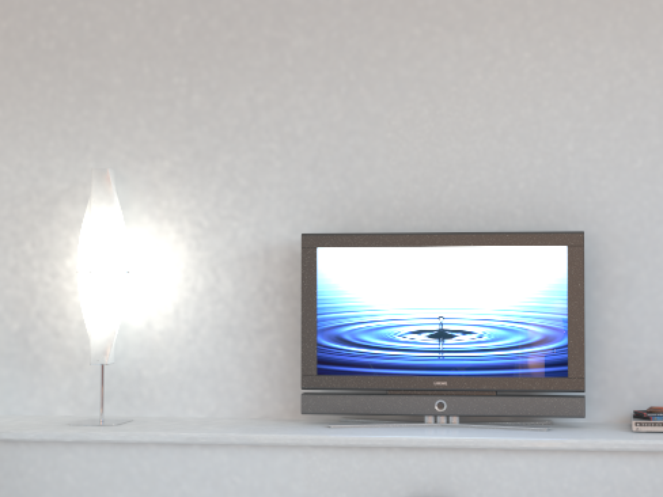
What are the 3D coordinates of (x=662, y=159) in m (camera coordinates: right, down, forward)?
(1.60, -0.43, 5.71)

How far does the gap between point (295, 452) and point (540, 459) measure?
1.10m

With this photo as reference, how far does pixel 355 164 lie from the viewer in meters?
6.05

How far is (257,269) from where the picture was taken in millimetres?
6156

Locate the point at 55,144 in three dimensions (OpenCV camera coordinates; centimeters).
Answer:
(-143, -54, 642)

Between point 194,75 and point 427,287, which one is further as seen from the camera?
point 194,75

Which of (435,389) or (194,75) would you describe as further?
(194,75)

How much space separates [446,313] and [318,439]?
862 millimetres

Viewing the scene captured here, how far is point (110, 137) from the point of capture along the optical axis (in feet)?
20.8

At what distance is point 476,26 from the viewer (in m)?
5.94

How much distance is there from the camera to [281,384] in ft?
20.0

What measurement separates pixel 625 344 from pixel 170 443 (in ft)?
7.19

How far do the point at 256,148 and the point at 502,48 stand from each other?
1.34m

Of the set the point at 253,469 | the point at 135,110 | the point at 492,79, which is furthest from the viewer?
the point at 135,110

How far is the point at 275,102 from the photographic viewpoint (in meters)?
6.16

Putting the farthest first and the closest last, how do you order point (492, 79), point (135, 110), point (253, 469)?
point (135, 110)
point (492, 79)
point (253, 469)

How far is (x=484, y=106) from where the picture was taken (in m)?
5.92

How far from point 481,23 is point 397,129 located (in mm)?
671

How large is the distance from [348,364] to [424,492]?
2.53ft

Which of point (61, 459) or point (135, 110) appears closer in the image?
point (61, 459)

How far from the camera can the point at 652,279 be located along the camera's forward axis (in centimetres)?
571

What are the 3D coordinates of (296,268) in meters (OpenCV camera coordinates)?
(-0.17, 0.10, 6.11)

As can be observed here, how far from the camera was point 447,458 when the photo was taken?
531cm
